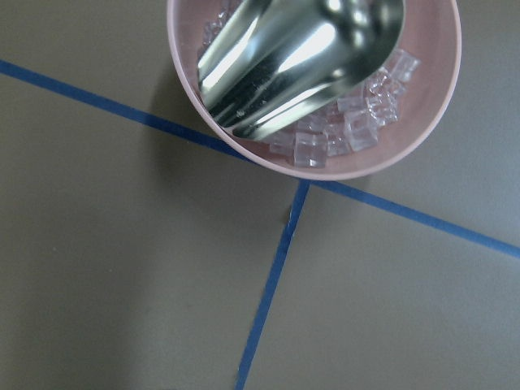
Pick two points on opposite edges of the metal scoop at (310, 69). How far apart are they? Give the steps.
Physical span ~ 12.0 cm
Endpoints: (198, 69), (375, 69)
Apparent span = 375 - 198 = 177 px
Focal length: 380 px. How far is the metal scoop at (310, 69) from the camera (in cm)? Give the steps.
Depth = focal length * physical span / apparent span = 380 * 12.0 / 177 = 25.8 cm
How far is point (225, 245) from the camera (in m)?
0.325
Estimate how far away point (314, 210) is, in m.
0.339
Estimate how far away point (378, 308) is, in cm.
34.9
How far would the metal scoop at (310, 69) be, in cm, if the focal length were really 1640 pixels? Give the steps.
Depth = focal length * physical span / apparent span = 1640 * 12.0 / 177 = 111.2 cm
